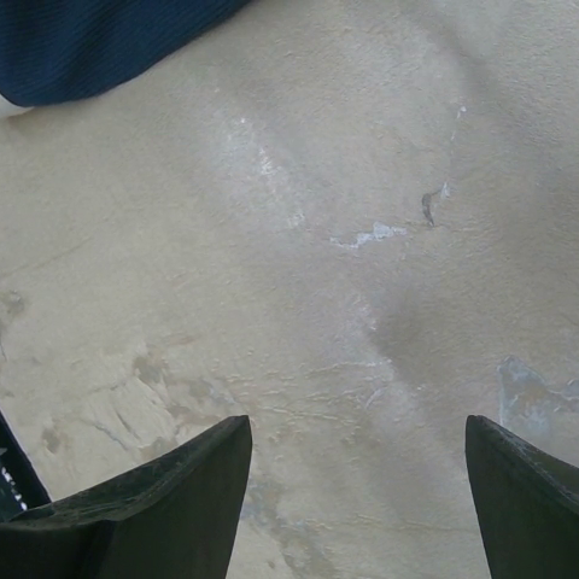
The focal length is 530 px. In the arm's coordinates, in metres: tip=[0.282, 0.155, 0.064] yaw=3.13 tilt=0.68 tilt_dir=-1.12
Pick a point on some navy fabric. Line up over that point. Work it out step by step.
Navy fabric: pixel (64, 47)
Spot straight below the gripper: (405, 370)
Error right in the image ≈ -0.139 m
Error up in the image ≈ 0.126 m
Image right, in the arm's axes = (cos(yaw), sin(yaw)) = (cos(3.13), sin(3.13)) = (-1.000, 0.012)
Image up, in the arm's axes = (-sin(yaw), cos(yaw)) = (-0.012, -1.000)
Move = error right · image right + error up · image up = -0.139 · (-1.000, 0.012) + 0.126 · (-0.012, -1.000) = (0.137, -0.128) m
Goal = tip + move = (0.282, 0.155) + (0.137, -0.128) = (0.419, 0.027) m
Length of the move = √(0.137² + (-0.128)²) = 0.187 m
Lined up before the move (within 0.02 m)? 0.187 ≥ 0.02, so no
